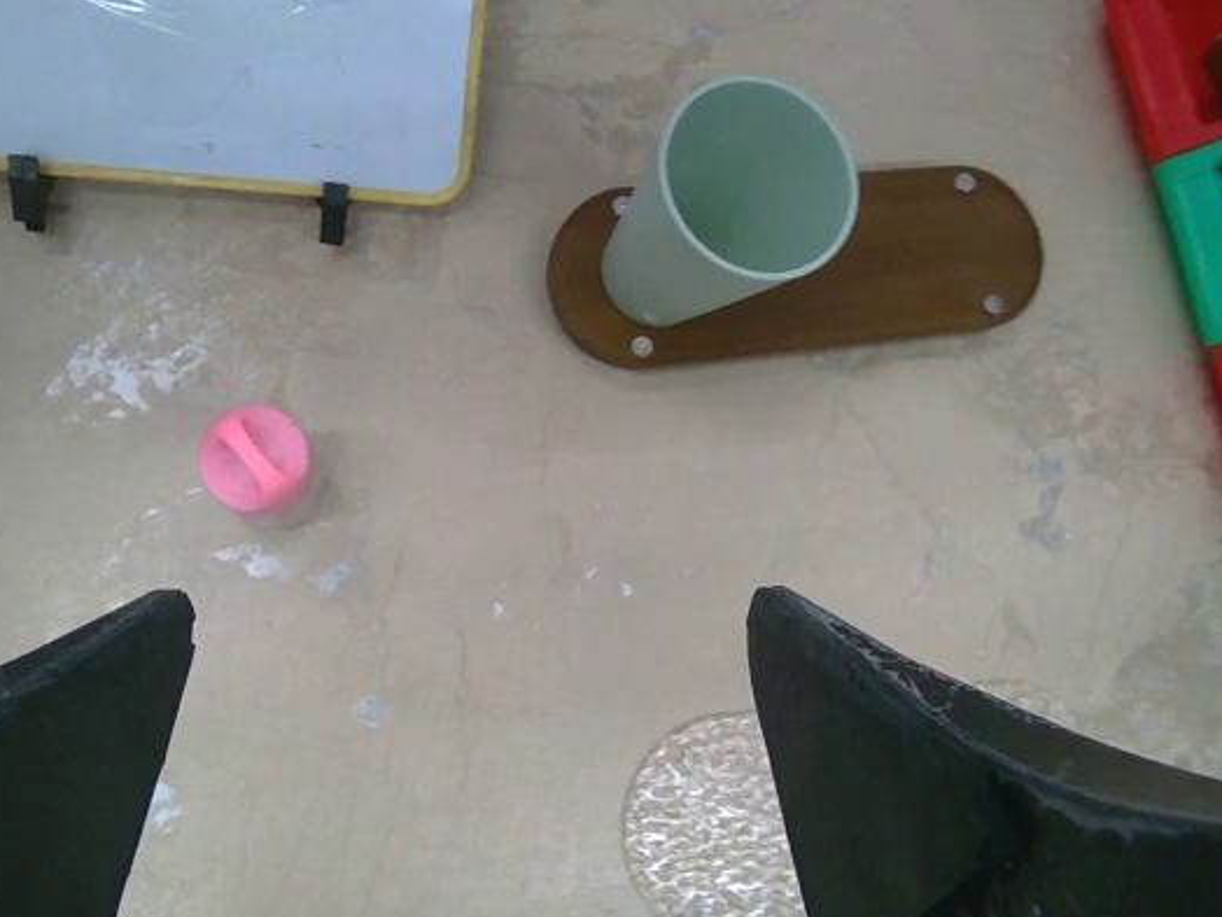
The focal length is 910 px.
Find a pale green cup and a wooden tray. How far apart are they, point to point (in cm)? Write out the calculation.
Pale green cup: pixel (742, 208), depth: about 43.0 cm
Wooden tray: pixel (943, 255), depth: about 53.0 cm
Offset across the image: about 14.4 cm
Depth offset = 53.0 - 43.0 = 10.0 cm
Straight-line distance = sqrt(offset across the image^2 + depth offset^2) = sqrt(14.4^2 + 10.0^2) = 17.5 cm
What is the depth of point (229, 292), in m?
0.475
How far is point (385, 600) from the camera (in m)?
0.472
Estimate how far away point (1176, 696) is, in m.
0.556
